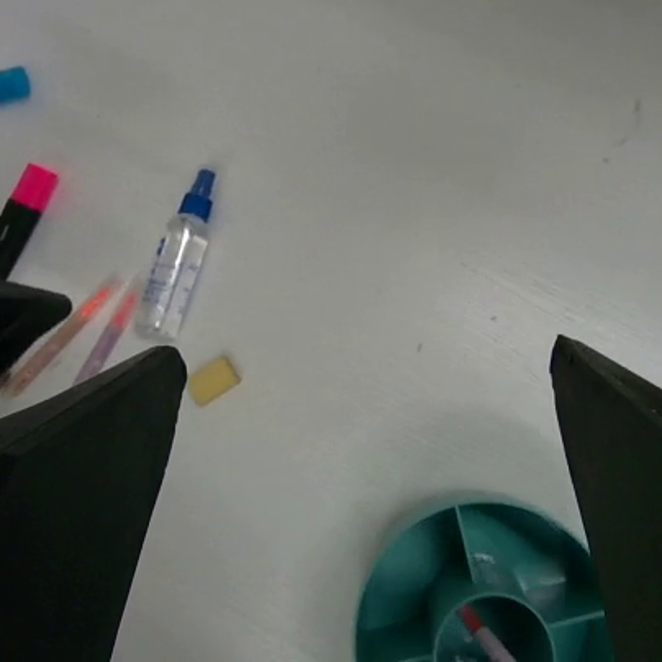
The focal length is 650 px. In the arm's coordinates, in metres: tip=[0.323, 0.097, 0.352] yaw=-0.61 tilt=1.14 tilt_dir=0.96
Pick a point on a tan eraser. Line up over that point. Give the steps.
Tan eraser: pixel (215, 376)
Going straight down, the gripper lands at: (391, 421)
Gap right in the picture ≈ -0.126 m
Gap up in the picture ≈ 0.033 m
Picture right, in the arm's axes = (cos(yaw), sin(yaw)) = (cos(-0.61), sin(-0.61)) = (0.820, -0.573)
Picture up, in the arm's axes = (-sin(yaw), cos(yaw)) = (0.573, 0.820)
Move = gap right × picture right + gap up × picture up = -0.126 × (0.820, -0.573) + 0.033 × (0.573, 0.820) = (-0.084, 0.099) m
Target = tip + move = (0.323, 0.097) + (-0.084, 0.099) = (0.239, 0.196) m
Length of the move = √((-0.084)² + 0.099²) = 0.130 m
Lined up before the move (within 0.02 m)? 0.130 ≥ 0.02, so no
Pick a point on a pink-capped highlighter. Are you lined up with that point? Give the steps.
Pink-capped highlighter: pixel (15, 226)
Going straight down, the gripper lands at: (391, 421)
Gap right in the picture ≈ -0.285 m
Gap up in the picture ≈ 0.148 m
Picture right, in the arm's axes = (cos(yaw), sin(yaw)) = (cos(-0.61), sin(-0.61)) = (0.820, -0.573)
Picture up, in the arm's axes = (-sin(yaw), cos(yaw)) = (0.573, 0.820)
Move = gap right × picture right + gap up × picture up = -0.285 × (0.820, -0.573) + 0.148 × (0.573, 0.820) = (-0.149, 0.285) m
Target = tip + move = (0.323, 0.097) + (-0.149, 0.285) = (0.174, 0.382) m
Length of the move = √((-0.149)² + 0.285²) = 0.322 m
Lined up (within 0.02 m)? 0.322 ≥ 0.02, so no
